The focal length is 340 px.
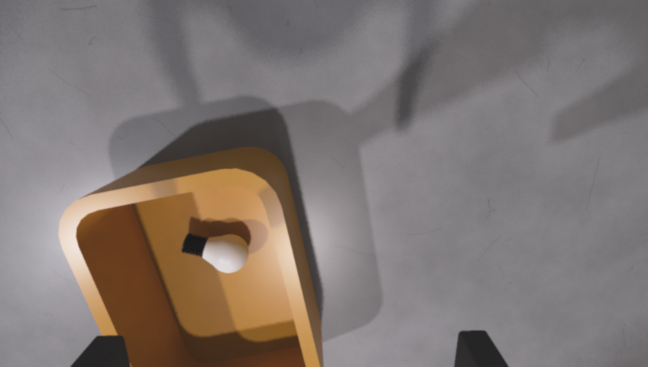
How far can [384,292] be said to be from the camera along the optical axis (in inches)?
9.00

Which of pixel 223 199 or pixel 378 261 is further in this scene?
pixel 378 261

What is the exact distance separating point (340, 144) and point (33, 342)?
24.1 centimetres

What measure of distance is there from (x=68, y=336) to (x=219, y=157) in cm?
17.0

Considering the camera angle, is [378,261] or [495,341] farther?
[495,341]

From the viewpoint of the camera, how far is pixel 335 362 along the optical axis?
0.243m

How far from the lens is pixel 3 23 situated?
0.566 feet

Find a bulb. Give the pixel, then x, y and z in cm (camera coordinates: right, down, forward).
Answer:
(218, 251), at (-5.8, 3.7, 18.9)

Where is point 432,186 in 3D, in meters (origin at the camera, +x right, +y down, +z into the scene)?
(0.067, 0.002, 0.209)

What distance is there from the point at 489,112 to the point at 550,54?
4.4 cm

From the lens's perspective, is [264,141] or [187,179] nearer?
[187,179]

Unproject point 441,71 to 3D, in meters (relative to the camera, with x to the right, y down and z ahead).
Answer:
(0.065, -0.062, 0.190)

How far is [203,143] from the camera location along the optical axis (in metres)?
0.195

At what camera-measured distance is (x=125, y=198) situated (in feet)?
0.484

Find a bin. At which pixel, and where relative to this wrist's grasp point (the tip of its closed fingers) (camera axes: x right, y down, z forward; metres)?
(186, 290), offset (-0.078, 0.015, 0.112)

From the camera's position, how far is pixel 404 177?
20.6 cm

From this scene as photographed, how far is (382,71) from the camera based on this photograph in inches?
7.41

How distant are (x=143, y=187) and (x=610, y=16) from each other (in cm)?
25.4

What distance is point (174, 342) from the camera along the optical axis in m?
0.218
